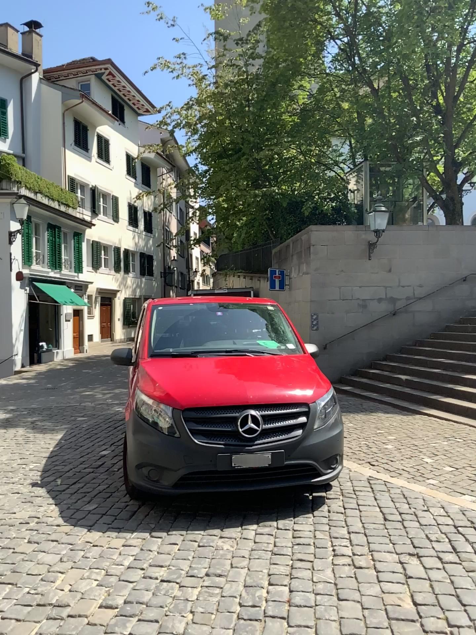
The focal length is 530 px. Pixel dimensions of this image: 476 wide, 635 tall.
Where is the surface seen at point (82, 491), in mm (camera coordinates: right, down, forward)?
(-1375, 1535, 4617)

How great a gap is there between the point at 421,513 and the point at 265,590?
1670mm

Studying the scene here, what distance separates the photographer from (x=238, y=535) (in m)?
3.77

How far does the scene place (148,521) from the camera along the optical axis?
4.09m

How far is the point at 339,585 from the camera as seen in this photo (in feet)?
9.88

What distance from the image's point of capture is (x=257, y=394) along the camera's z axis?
4.08 meters

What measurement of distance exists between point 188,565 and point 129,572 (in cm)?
36

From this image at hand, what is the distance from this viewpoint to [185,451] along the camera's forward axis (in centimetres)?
408

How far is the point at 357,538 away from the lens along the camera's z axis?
11.9 feet

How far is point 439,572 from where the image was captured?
3170mm

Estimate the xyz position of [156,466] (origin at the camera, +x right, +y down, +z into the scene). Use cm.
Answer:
(-67, 123, 430)

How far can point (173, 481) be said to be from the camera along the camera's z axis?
170 inches

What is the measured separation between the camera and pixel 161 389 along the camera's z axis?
13.9 ft

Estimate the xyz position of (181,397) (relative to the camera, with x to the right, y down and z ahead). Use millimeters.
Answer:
(-453, 634, 4121)
